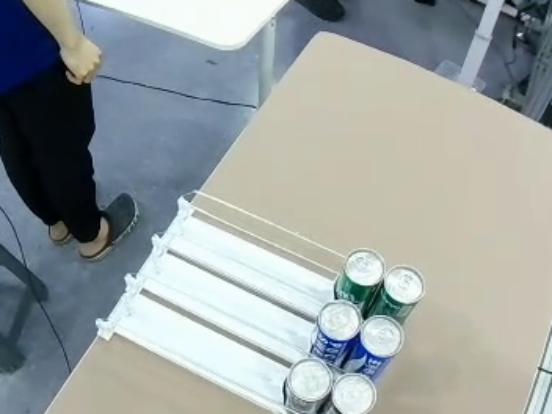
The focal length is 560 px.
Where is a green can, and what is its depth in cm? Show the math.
Pixel: (358, 283)
Edge pixels: (343, 269), (379, 285)
Size in pixels = √((379 - 343)² + (285 - 269)²) = 39 px
True size ≈ 4.8 cm
Depth = focal length × true size / size in pixels = 560 × 4.8 / 39 = 68.9 cm
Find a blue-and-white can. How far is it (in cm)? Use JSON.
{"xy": [375, 347], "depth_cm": 62.8}
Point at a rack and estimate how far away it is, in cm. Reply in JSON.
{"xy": [226, 300], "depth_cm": 80.7}
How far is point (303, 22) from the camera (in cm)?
237.0
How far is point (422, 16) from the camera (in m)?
2.435
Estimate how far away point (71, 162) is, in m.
1.396
